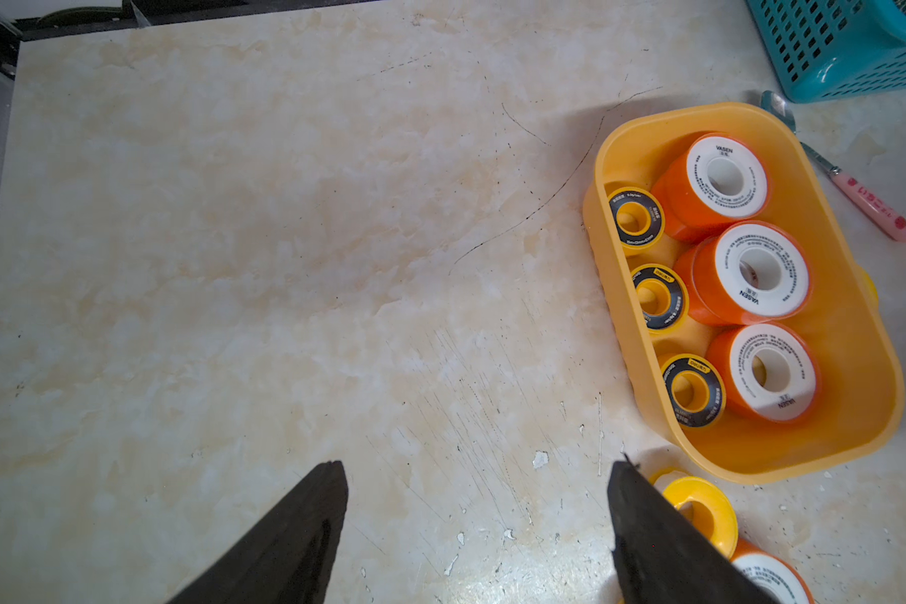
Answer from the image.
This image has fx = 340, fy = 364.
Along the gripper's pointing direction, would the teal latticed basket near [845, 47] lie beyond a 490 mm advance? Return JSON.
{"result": false}
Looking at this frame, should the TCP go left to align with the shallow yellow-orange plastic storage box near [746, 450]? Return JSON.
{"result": false}
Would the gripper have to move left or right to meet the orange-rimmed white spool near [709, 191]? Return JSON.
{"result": "right"}
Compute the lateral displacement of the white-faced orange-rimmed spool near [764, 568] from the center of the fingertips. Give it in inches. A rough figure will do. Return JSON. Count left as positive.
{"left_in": -8}
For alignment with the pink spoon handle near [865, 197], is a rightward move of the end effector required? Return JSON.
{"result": true}
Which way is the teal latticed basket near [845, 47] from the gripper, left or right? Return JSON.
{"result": "right"}
